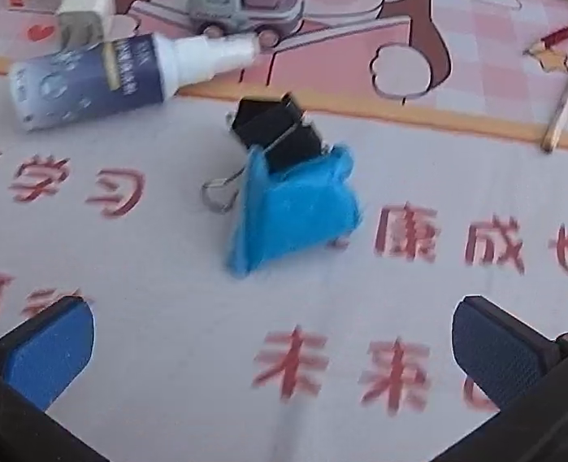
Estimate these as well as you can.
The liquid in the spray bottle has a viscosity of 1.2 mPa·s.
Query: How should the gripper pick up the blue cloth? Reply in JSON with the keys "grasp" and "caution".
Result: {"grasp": "close the jaws gently on the sides of the cloth bundle", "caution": "avoid knocking the black clips loose"}
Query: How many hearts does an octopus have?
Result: An octopus has three hearts.
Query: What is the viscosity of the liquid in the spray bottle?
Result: 1.2 mPa·s
Query: Where along the depth axis is point [309, 41], counting from the camera? Use m.
Result: around 0.316 m
Query: Which is the closer of the two, point [493, 42] or the folded blue cloth at pixel [292, 213]?
Result: the folded blue cloth at pixel [292, 213]
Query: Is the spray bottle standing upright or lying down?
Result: lying on its side
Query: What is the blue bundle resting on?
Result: The blue bundle is resting on a white cloth printed with red Chinese characters.
